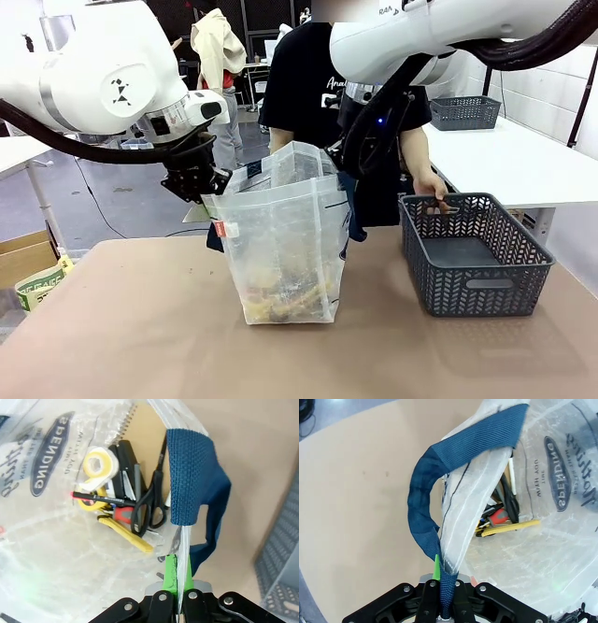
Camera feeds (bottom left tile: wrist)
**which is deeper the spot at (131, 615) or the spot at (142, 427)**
the spot at (142, 427)

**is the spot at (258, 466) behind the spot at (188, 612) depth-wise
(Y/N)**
Y

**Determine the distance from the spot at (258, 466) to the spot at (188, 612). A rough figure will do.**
34 cm

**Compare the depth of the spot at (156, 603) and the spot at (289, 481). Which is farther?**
the spot at (289, 481)

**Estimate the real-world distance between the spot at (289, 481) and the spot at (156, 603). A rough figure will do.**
36 cm

